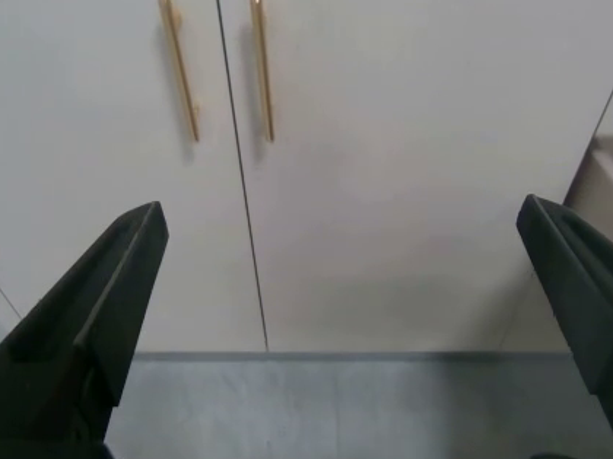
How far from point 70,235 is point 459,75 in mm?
508

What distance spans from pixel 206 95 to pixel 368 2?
0.182 metres

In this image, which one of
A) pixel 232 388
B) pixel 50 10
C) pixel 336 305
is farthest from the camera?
pixel 232 388

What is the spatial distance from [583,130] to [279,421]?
63.8cm

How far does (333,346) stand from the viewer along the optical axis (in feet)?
2.623

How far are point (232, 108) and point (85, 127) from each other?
0.161 m

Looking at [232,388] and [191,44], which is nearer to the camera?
[191,44]

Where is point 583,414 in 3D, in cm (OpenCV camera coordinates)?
(48.9, 32.8, 83.0)

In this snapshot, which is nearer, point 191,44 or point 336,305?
point 191,44

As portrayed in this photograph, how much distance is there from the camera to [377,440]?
31.31 inches

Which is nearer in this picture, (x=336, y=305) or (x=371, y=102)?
(x=371, y=102)

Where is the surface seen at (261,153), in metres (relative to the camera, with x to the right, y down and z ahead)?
(-0.051, -0.085, 0.537)

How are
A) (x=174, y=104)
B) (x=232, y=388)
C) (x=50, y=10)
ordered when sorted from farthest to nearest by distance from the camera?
(x=232, y=388) → (x=174, y=104) → (x=50, y=10)

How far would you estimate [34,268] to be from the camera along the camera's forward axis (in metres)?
0.662

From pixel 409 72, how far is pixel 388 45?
0.035 metres

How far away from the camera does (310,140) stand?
0.526m

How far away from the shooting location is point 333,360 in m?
0.900

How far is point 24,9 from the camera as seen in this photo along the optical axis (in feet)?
1.406

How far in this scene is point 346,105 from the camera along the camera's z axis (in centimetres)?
49.9

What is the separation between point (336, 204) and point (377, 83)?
0.534ft

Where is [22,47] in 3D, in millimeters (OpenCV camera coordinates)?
(-270, -173, 452)

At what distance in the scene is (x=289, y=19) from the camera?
0.437 m

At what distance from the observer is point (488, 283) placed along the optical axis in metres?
0.698
